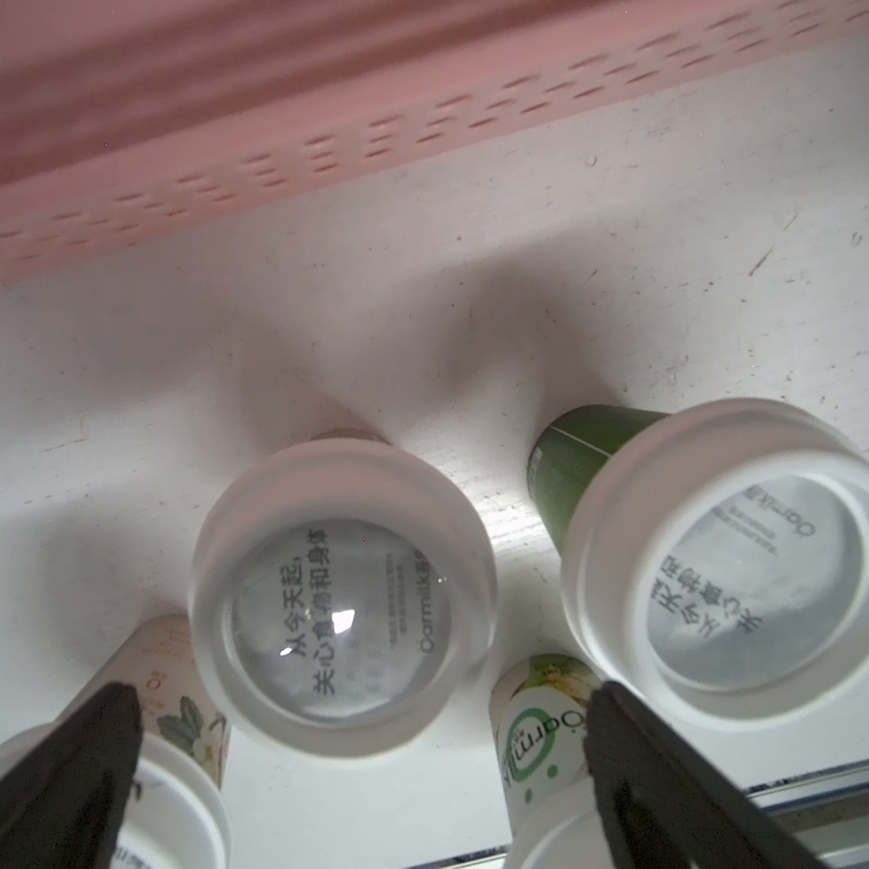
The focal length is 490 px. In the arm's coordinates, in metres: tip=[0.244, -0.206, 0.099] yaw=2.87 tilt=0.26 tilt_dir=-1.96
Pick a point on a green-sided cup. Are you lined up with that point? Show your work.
Green-sided cup: at (729, 555)
Spot straight below the gripper: (363, 658)
Error right in the picture ≈ 0.080 m
Error up in the picture ≈ 0.020 m
Picture right, in the arm's axes = (cos(yaw), sin(yaw)) = (cos(2.87), sin(2.87)) = (-0.963, 0.268)
Picture up, in the arm's axes = (-sin(yaw), cos(yaw)) = (-0.268, -0.963)
Move = error right · picture right + error up · picture up = 0.080 · (-0.963, 0.268) + 0.020 · (-0.268, -0.963) = (-0.082, 0.002) m
New position = tip + move = (0.244, -0.206) + (-0.082, 0.002) = (0.162, -0.204) m
Distance to move = √((-0.082)² + 0.002²) = 0.082 m
Lined up (within 0.02 m)? 0.082 ≥ 0.02, so no
